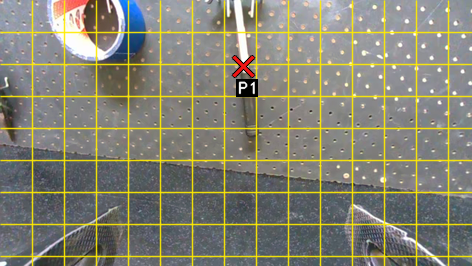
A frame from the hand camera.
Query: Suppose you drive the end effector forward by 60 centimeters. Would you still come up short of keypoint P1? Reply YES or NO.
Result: NO
